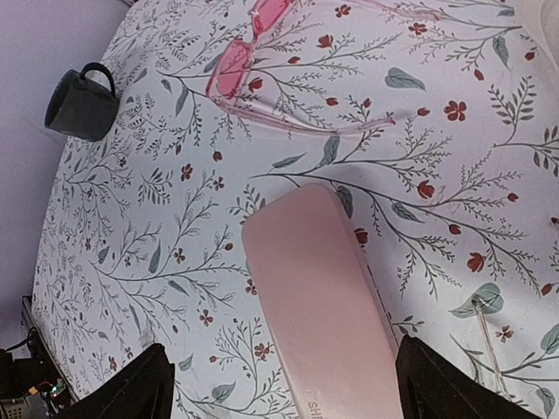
Operator: How much reach is still needed along the approach axis to get level with the dark mug? Roughly is fine. Don't use digits.
Robot: two hundred eighty-seven millimetres
Operator: What would it take, sideways and vertically, for the arm to point at the dark mug? Roughly is fine. Don't use digits.
Robot: two hundred sixty-five millimetres left, sixty-nine millimetres up
